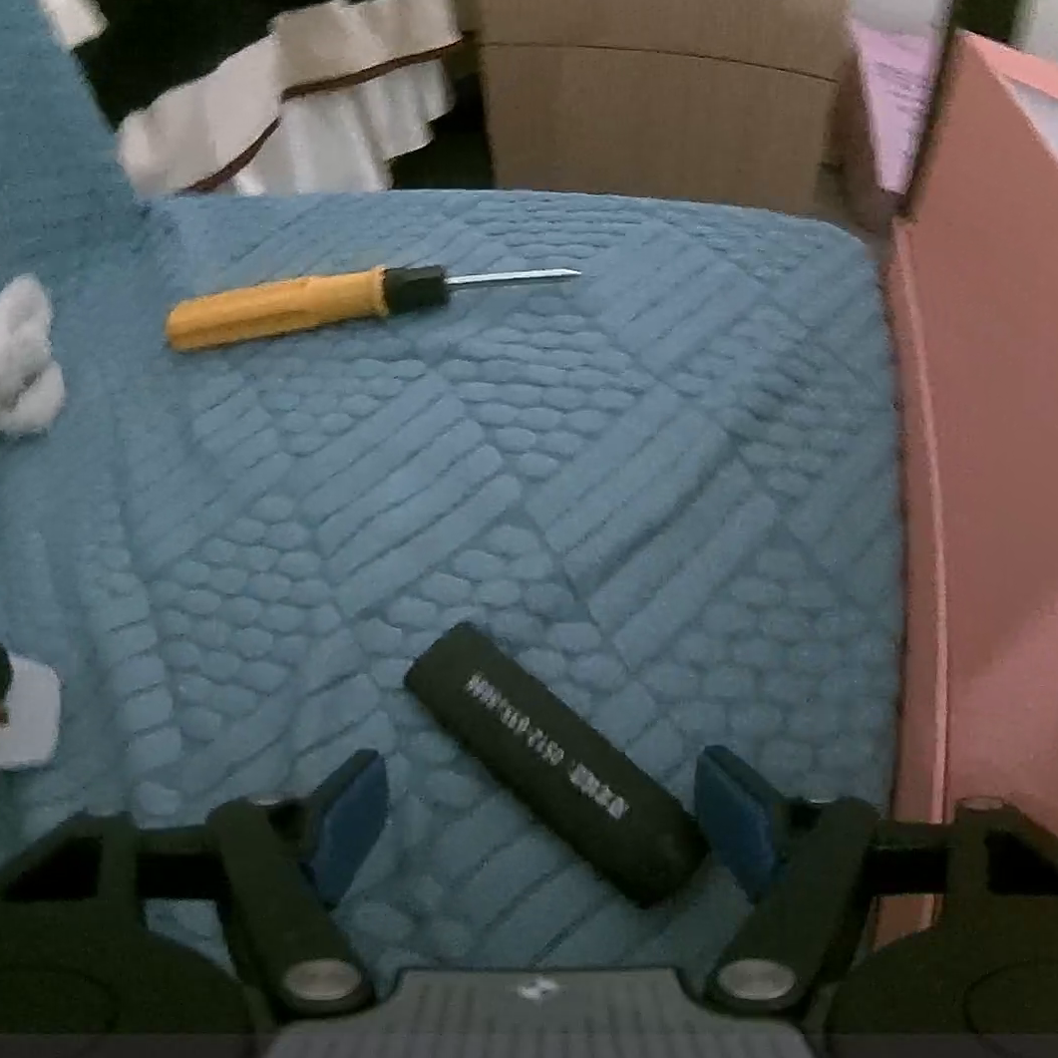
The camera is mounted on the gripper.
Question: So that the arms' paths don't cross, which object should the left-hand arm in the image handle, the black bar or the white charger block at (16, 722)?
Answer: the white charger block

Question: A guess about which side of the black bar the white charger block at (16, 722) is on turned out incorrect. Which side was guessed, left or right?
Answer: right

